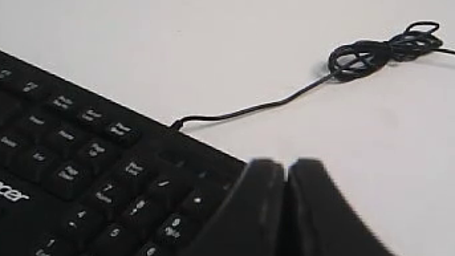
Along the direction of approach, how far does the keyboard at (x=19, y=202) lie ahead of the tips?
162 mm
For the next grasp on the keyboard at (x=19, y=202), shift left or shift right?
left
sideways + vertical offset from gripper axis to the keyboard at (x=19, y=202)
left 118 mm, then down 95 mm
